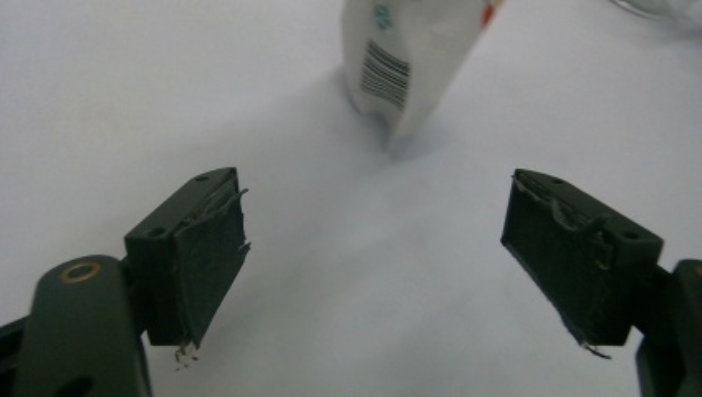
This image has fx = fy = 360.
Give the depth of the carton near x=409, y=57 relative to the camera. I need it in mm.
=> 136 mm
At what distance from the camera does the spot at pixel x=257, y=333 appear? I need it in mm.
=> 117 mm
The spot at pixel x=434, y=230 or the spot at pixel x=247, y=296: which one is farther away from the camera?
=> the spot at pixel x=434, y=230
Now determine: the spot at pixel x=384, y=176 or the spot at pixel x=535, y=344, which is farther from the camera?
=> the spot at pixel x=384, y=176
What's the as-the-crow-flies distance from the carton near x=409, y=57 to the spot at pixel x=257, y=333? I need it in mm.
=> 113 mm
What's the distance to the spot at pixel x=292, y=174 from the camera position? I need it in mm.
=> 154 mm
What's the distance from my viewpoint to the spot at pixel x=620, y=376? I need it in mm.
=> 133 mm
